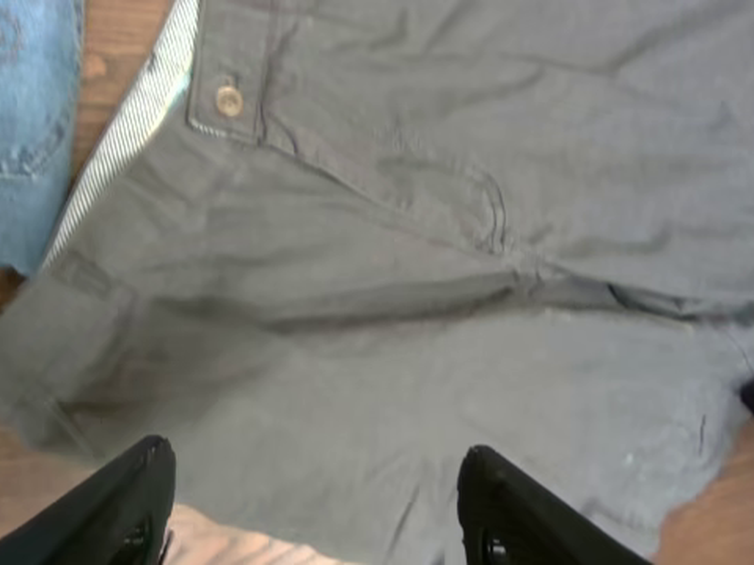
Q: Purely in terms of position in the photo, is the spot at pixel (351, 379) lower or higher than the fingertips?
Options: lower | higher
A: higher
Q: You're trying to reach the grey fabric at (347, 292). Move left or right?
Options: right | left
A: right
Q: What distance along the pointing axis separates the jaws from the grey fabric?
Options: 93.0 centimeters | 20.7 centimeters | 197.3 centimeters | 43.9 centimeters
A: 20.7 centimeters
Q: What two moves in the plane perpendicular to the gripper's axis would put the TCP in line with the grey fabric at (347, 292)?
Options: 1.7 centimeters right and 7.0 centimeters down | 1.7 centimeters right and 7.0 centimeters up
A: 1.7 centimeters right and 7.0 centimeters down
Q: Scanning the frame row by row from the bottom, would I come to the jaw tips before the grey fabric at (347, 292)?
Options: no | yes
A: yes
